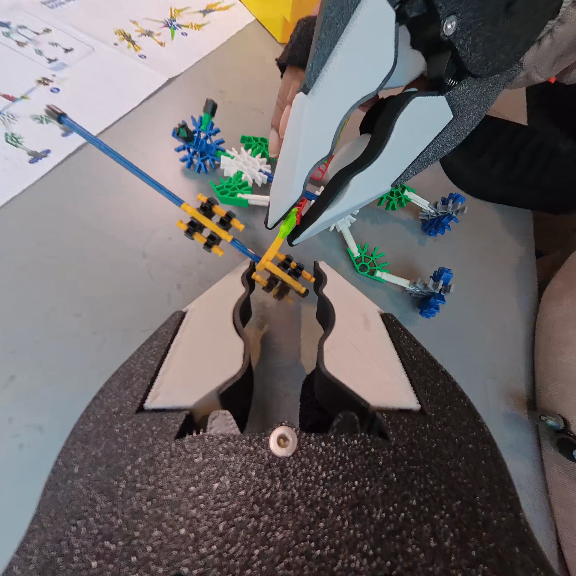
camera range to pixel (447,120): 0.120 m
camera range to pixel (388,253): 0.208 m
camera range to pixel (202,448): 0.051 m
